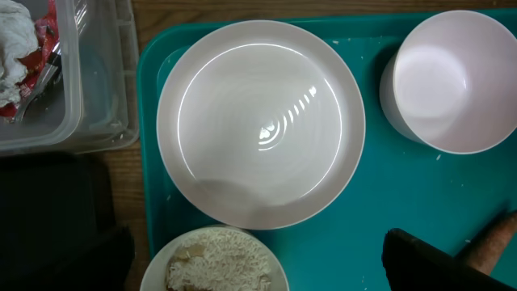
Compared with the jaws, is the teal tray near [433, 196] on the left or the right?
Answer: Looks like right.
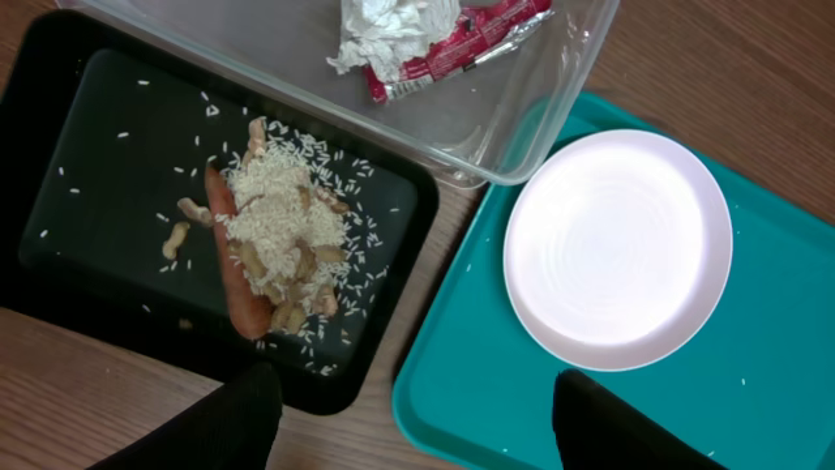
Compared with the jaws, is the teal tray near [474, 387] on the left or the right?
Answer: Looks like right.
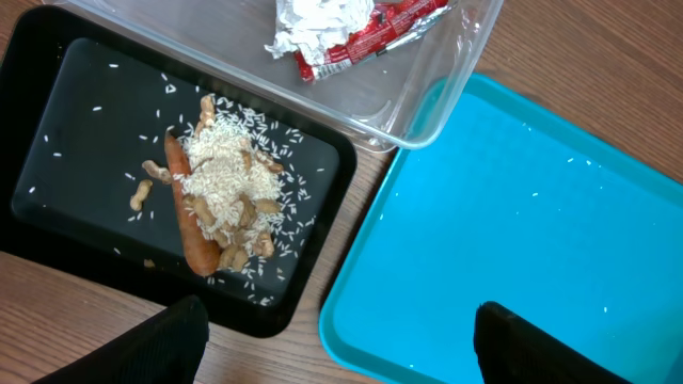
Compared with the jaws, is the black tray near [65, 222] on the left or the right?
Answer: Looks like left.
